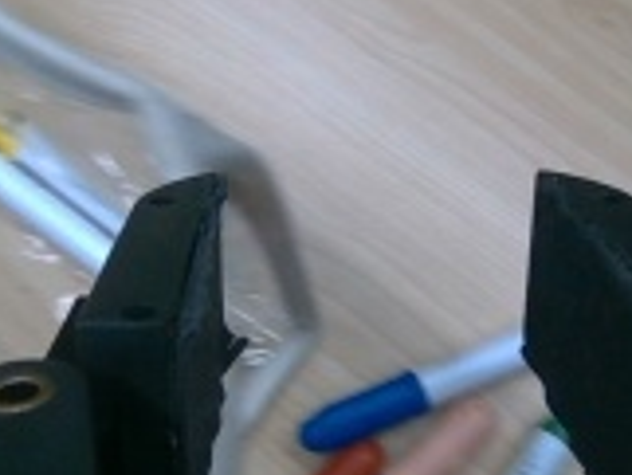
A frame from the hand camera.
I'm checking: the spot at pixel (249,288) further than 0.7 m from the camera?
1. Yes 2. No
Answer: 2
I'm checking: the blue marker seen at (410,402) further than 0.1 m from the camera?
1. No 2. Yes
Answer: 2
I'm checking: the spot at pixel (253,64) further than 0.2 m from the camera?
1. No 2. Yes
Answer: 2
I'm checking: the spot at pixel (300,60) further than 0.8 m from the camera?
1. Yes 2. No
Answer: 2
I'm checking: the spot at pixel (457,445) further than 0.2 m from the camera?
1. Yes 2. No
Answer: 1
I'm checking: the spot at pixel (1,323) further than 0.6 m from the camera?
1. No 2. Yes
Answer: 1
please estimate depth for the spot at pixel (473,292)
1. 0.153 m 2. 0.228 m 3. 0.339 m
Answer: 3
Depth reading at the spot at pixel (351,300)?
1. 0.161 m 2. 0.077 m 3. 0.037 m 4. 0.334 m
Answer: 4
